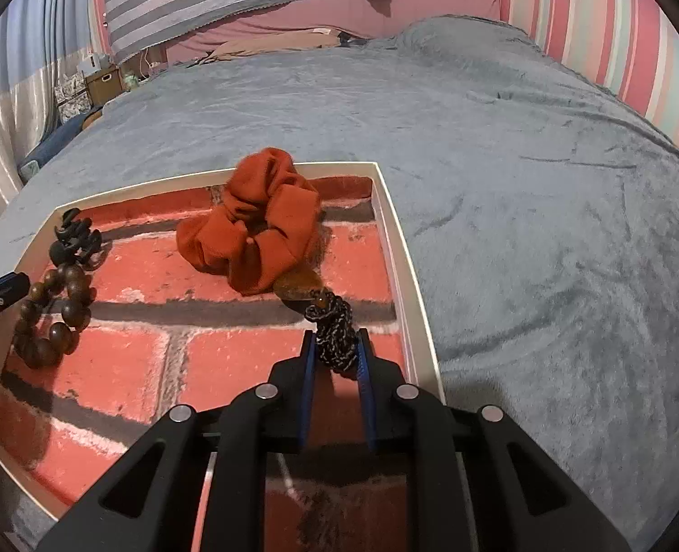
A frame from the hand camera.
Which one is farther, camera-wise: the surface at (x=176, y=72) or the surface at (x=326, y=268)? The surface at (x=176, y=72).
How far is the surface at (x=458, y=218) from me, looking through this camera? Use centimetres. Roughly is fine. Around 20 cm.
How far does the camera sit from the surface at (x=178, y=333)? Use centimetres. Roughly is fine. Around 14 cm.
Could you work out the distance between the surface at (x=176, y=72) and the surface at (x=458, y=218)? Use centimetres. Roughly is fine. Around 133 cm.
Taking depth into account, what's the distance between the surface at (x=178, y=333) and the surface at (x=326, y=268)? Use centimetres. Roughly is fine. Around 10 cm.
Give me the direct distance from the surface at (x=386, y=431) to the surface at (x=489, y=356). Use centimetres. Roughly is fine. Around 9 cm.
